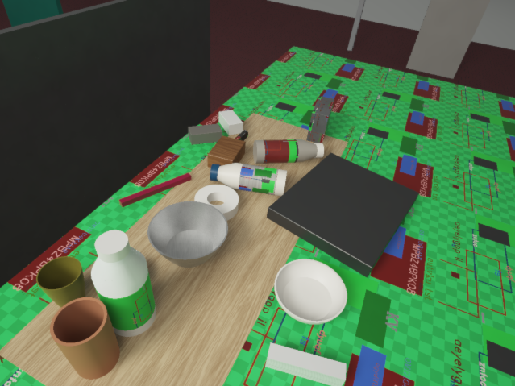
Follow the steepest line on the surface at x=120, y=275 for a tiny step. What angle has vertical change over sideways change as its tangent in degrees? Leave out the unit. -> 62
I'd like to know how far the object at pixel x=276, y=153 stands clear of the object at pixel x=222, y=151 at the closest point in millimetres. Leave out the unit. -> 16
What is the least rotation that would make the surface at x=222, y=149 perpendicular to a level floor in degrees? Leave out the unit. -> 90
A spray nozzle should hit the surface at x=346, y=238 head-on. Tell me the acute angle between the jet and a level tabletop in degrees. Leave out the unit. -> 90
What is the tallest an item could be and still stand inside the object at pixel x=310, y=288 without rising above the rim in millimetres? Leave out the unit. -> 22
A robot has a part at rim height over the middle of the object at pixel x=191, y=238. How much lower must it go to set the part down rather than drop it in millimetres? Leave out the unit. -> 41
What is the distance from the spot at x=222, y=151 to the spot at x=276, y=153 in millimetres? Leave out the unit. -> 100
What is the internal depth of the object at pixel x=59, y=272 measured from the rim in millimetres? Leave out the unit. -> 49
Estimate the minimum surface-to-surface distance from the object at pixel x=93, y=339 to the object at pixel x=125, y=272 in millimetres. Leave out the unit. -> 5
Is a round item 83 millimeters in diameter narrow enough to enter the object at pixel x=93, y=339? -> no
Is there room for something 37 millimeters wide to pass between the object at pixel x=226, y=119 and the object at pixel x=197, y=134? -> no
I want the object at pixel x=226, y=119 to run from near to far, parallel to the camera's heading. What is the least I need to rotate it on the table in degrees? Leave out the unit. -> 30
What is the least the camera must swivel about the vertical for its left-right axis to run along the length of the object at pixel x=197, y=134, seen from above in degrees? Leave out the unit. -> 19
